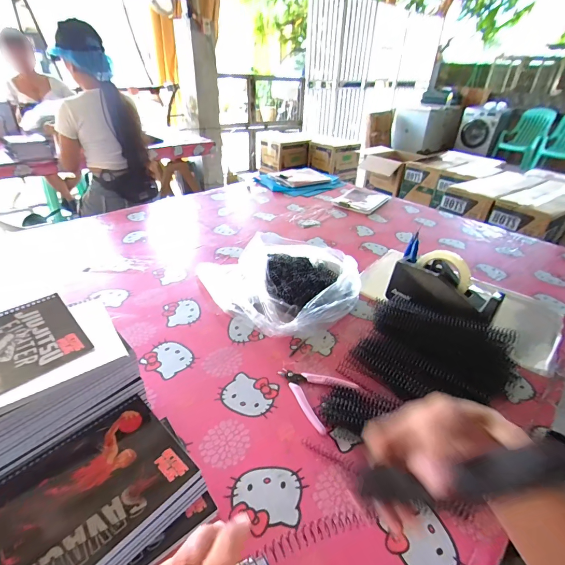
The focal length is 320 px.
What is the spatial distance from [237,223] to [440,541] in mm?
888

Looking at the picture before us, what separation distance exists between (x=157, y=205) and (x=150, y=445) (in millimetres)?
938

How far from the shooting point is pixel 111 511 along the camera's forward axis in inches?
12.94

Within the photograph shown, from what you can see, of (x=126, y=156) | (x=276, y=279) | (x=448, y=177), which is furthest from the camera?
(x=448, y=177)

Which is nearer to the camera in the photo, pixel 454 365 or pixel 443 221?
pixel 454 365

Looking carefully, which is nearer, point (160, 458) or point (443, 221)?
point (160, 458)

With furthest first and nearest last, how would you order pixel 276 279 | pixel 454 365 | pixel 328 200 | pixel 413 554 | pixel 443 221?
pixel 328 200 > pixel 443 221 > pixel 276 279 > pixel 454 365 > pixel 413 554

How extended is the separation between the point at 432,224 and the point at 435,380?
2.452ft

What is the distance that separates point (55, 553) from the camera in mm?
300

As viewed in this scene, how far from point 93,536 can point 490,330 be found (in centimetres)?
59.9

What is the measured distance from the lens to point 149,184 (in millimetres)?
1648

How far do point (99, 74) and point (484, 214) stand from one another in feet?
6.412

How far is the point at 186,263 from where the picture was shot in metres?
0.809

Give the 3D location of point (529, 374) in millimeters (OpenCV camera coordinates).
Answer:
(426, 159, 554)

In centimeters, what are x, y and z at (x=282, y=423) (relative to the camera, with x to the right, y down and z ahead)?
(0.0, 20.3, 46.2)

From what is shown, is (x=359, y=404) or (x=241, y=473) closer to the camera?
(x=241, y=473)

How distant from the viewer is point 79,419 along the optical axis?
0.398 meters

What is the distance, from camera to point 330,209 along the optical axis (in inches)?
46.34

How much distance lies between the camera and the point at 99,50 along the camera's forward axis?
1308 mm

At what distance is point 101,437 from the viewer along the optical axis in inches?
15.38

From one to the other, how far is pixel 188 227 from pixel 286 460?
774 millimetres

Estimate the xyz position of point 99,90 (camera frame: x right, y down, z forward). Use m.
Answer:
(-0.749, -0.787, 1.315)

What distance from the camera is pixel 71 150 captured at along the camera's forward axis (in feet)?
4.705
